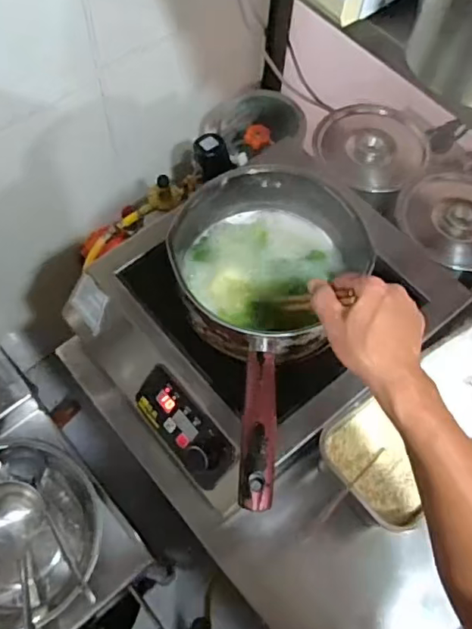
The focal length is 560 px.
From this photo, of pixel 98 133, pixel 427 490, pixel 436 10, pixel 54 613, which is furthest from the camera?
pixel 98 133

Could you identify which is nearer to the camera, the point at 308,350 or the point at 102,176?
the point at 308,350

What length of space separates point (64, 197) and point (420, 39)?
823mm

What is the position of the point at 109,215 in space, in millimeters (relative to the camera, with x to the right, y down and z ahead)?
(-305, -233, 1335)

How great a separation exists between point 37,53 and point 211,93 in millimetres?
452

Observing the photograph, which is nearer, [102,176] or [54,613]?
[54,613]

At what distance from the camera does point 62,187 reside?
1185mm

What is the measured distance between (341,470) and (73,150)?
0.834 metres

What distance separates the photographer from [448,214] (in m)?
0.842

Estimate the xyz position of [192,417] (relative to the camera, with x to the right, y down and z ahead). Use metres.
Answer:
(-0.056, 0.130, 0.688)

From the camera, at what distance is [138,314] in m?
0.726

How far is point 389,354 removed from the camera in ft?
1.586

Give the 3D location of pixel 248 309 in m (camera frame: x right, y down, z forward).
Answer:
(0.014, -0.004, 0.721)

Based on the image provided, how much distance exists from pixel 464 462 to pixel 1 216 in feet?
3.161

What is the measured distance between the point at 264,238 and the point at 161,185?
45.2 centimetres

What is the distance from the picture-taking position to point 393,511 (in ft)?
2.165

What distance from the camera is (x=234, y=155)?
1.310 meters

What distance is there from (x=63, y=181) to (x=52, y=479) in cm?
65.6

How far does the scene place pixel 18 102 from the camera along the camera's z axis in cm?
96.9

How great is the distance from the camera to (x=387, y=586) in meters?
0.691

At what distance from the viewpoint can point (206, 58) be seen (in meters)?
1.199

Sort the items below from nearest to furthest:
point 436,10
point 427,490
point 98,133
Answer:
1. point 427,490
2. point 436,10
3. point 98,133
